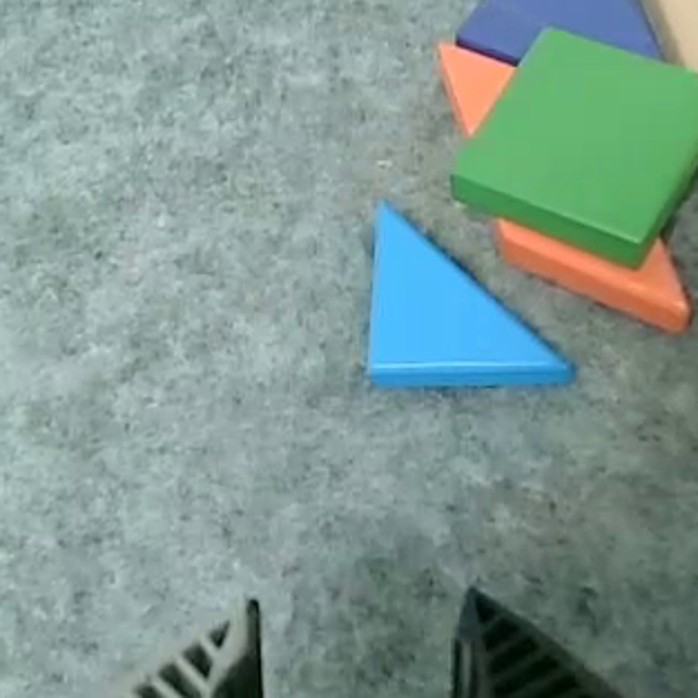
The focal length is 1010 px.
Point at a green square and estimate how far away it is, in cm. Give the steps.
Location: (596, 137)
Edges: (494, 107), (689, 179)
Span in pixels = √((689 - 494)² + (179 - 107)²) = 208 px
True span ≈ 3.3 cm
Distance from the camera = focal length · true span / span in pixels = 1010 · 3.3 / 208 = 16.0 cm
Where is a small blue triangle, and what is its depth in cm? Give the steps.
Location: (442, 331)
Edges: (395, 384), (480, 286)
Span in pixels = √((480 - 395)² + (384 - 286)²) = 130 px
True span ≈ 2.1 cm
Distance from the camera = focal length · true span / span in pixels = 1010 · 2.1 / 130 = 16.3 cm
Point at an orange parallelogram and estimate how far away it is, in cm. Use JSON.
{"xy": [650, 293], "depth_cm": 15.8}
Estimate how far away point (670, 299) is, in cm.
15.7
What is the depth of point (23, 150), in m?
0.19
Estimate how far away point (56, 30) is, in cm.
19.0
